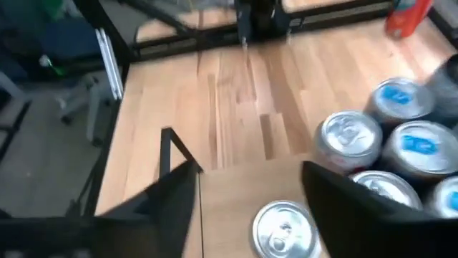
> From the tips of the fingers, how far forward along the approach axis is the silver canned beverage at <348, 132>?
0.122 m from the fingertips.
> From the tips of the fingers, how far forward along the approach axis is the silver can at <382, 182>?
0.077 m from the fingertips.
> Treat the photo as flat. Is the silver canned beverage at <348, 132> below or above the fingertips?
In the photo, the silver canned beverage at <348, 132> is above the fingertips.
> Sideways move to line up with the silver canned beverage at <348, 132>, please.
Close to 0.106 m right.
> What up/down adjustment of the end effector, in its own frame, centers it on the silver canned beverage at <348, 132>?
The gripper should go 0.029 m down.
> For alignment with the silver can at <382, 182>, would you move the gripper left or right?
right
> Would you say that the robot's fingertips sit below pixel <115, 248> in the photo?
No.
